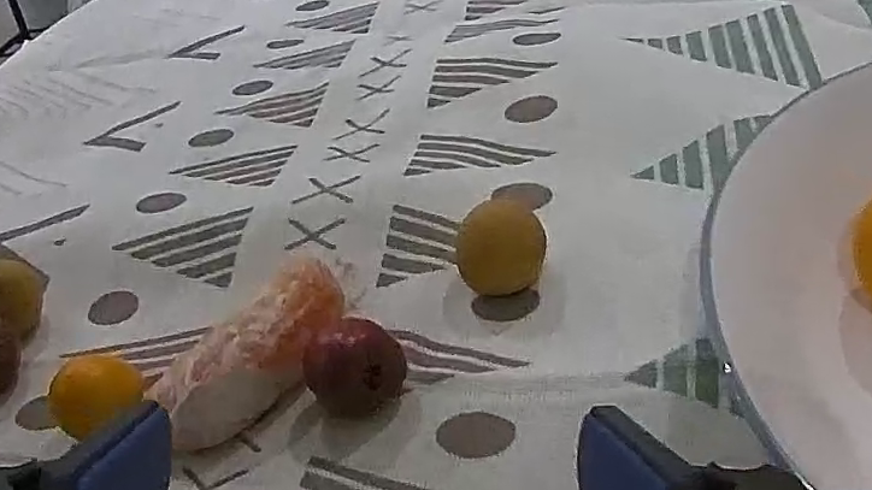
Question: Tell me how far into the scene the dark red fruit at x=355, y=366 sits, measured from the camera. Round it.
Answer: About 22 centimeters from the camera.

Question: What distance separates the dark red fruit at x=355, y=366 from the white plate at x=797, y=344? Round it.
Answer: Roughly 10 centimeters.

